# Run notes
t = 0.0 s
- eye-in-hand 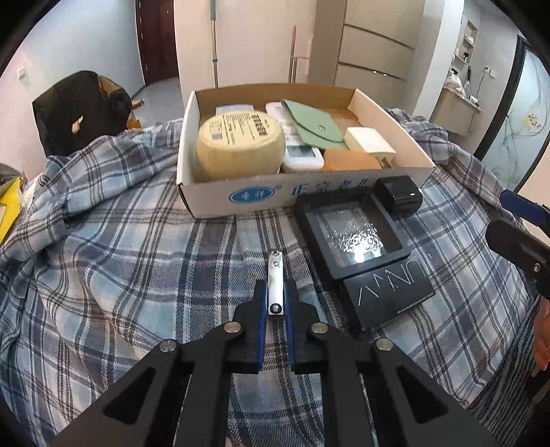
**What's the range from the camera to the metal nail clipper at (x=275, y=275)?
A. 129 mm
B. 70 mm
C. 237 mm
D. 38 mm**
A

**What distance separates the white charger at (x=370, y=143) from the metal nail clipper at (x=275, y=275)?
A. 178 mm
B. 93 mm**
A

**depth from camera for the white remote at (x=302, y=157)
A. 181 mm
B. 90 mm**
A

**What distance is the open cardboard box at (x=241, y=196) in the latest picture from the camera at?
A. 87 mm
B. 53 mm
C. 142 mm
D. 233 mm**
C

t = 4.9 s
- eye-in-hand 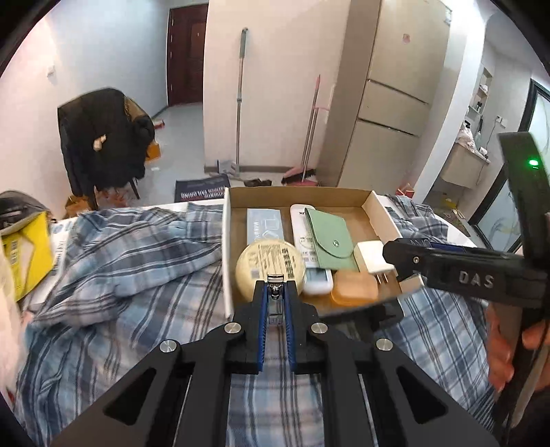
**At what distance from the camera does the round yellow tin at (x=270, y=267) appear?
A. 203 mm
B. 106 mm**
A

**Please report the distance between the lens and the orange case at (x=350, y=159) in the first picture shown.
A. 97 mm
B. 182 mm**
B

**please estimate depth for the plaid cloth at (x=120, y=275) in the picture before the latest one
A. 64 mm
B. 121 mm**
B

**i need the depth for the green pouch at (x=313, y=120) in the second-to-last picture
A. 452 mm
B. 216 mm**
B

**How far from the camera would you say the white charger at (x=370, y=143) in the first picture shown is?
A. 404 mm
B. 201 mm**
B

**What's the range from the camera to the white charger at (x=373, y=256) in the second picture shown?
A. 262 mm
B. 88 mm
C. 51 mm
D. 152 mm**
A

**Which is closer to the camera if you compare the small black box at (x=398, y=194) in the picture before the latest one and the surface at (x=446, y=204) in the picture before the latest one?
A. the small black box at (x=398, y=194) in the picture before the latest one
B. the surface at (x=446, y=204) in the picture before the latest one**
A

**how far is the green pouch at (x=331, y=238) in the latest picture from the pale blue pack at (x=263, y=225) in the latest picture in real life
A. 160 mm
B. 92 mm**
B

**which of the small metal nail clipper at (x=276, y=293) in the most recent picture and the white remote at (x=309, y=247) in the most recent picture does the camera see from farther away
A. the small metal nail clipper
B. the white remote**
B

